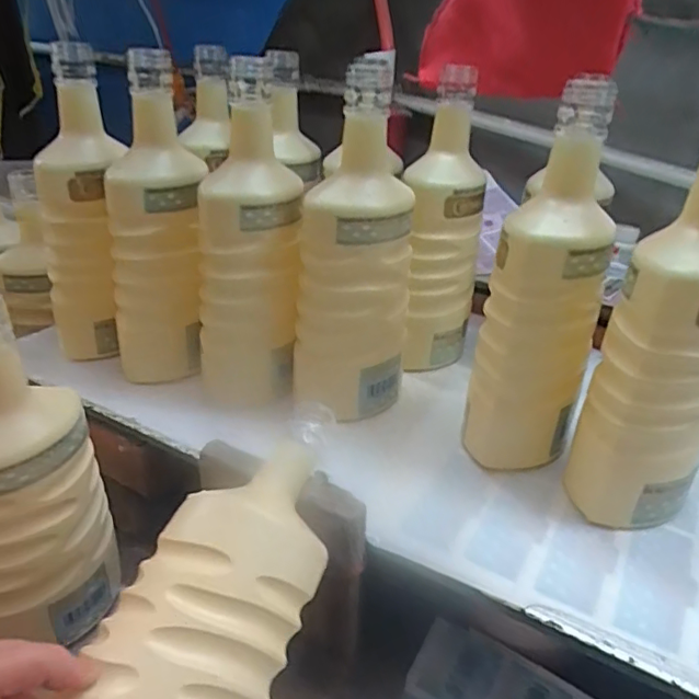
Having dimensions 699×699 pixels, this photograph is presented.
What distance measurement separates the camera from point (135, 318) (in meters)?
0.485

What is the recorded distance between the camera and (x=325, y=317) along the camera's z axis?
44.1 centimetres

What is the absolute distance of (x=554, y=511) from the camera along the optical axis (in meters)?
0.409

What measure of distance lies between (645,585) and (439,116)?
369 mm

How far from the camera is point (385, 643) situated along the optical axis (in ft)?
1.412

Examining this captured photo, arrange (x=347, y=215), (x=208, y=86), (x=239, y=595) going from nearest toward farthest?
(x=239, y=595) < (x=347, y=215) < (x=208, y=86)

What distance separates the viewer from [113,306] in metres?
0.500

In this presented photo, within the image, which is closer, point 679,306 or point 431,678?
point 679,306

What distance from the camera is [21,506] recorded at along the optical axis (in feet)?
1.206

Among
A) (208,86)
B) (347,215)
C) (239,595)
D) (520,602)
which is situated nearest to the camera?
(239,595)

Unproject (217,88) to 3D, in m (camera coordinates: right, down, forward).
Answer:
(-0.114, -0.225, 0.529)

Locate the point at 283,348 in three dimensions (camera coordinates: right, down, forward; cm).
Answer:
(-5.2, 0.0, 48.5)

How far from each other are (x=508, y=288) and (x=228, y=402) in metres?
0.248

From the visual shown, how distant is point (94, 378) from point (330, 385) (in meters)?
0.209

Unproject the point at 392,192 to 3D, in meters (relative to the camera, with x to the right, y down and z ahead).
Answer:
(0.030, -0.109, 0.424)

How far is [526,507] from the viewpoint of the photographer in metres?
0.410

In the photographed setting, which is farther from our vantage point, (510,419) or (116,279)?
(116,279)

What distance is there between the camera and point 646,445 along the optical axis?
0.360 metres

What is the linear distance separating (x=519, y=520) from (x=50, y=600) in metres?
0.312

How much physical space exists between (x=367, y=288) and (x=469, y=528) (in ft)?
0.574

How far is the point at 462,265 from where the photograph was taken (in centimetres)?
52.3

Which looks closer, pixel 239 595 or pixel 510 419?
pixel 239 595

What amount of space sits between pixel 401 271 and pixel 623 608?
0.846 ft
